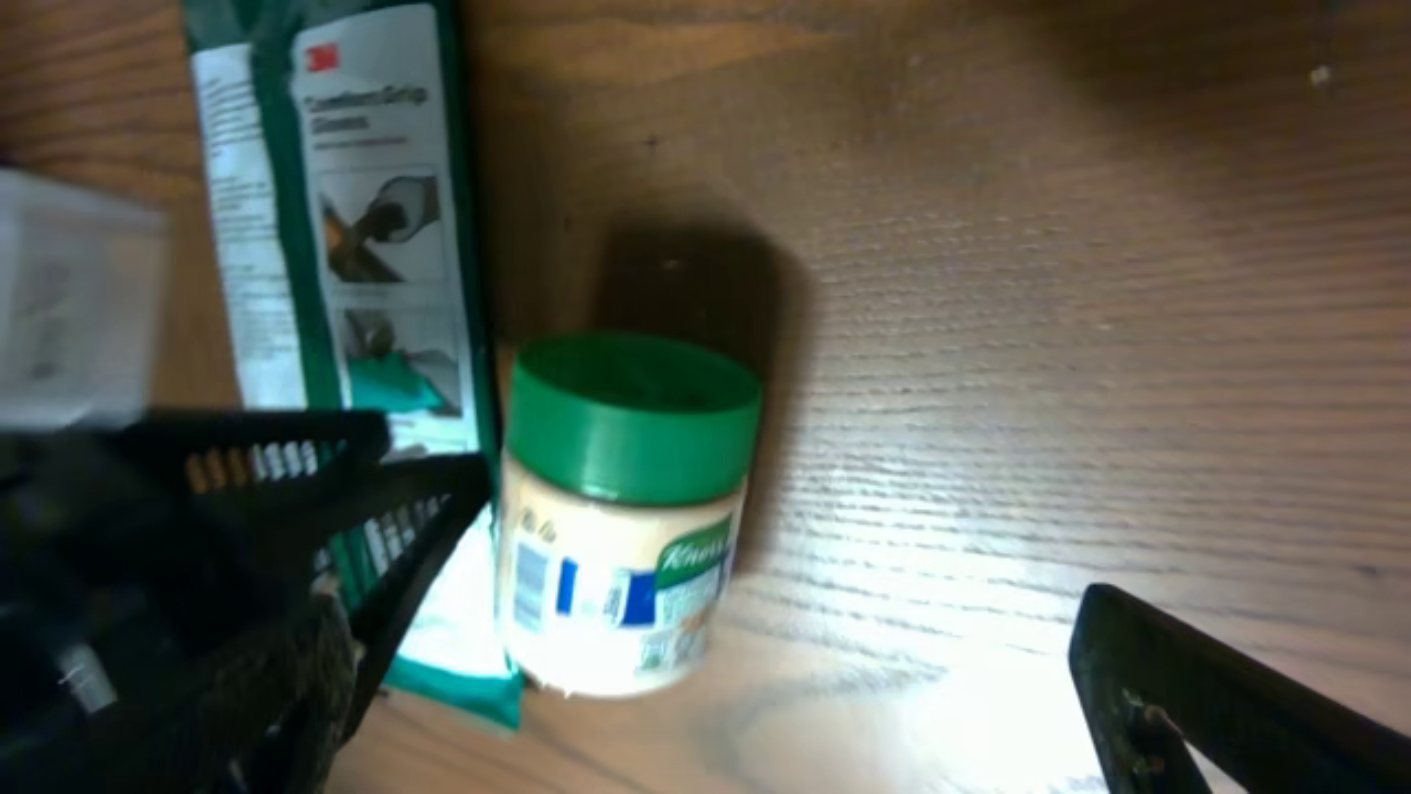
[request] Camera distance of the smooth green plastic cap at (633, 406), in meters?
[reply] Its depth is about 0.162 meters.
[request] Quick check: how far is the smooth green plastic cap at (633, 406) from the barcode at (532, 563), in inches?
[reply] Approximately 1.9 inches.
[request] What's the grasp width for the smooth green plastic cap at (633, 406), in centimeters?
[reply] Best guess: 6.0 centimeters.
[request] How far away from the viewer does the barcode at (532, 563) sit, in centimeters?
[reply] 17.5 centimeters, roughly.
